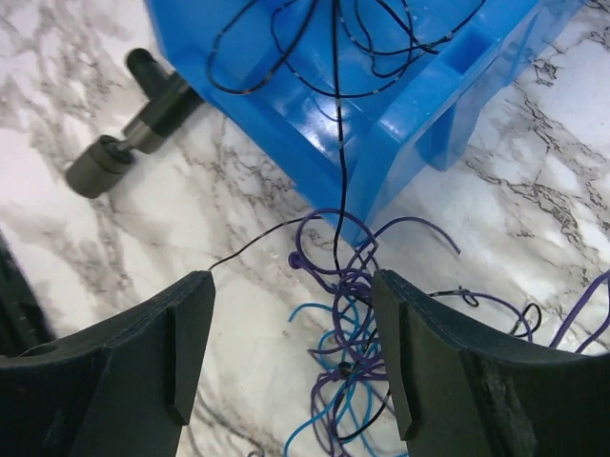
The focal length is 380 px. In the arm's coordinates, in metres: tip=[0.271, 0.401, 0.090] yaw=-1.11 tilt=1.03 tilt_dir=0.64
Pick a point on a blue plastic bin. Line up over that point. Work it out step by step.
Blue plastic bin: at (403, 129)
Where the gripper would land: (334, 279)
Offset right in the image ≈ 0.047 m
Offset up in the image ≈ 0.040 m
Image right, in the arm's axes = (cos(yaw), sin(yaw)) = (cos(-1.11), sin(-1.11)) = (0.445, -0.896)
Image up, in the arm's axes = (-sin(yaw), cos(yaw)) = (0.896, 0.445)
Move = offset right × image right + offset up × image up = 0.047 × (0.445, -0.896) + 0.040 × (0.896, 0.445) = (0.057, -0.024) m
Target = tip + move = (0.271, 0.401) + (0.057, -0.024) = (0.328, 0.377) m
Length of the move = √(0.057² + (-0.024)²) = 0.062 m
Lined up already (within 0.02 m)? 0.062 ≥ 0.02, so no
